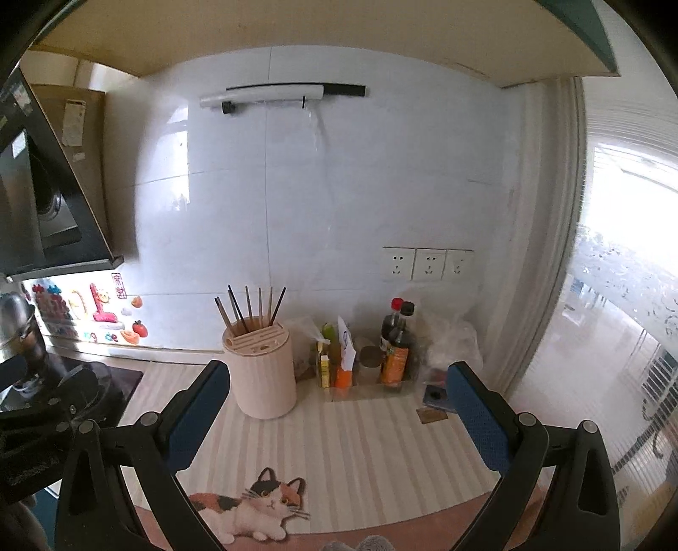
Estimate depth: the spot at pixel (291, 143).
Approximately 0.449 m.

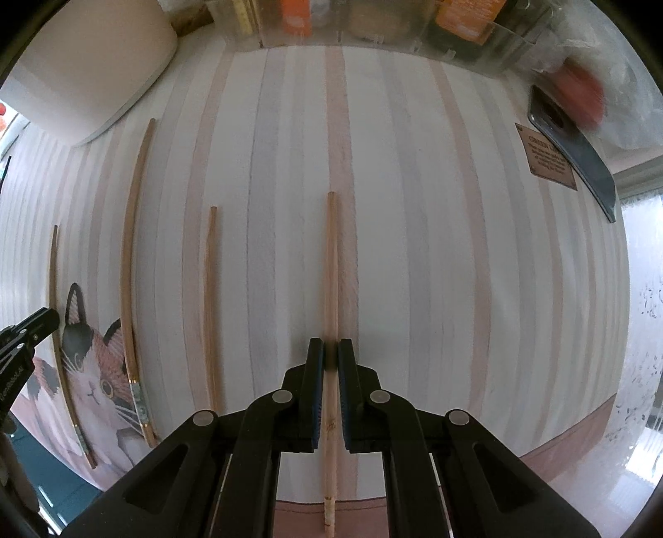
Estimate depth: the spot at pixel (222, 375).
Approximately 0.122 m.

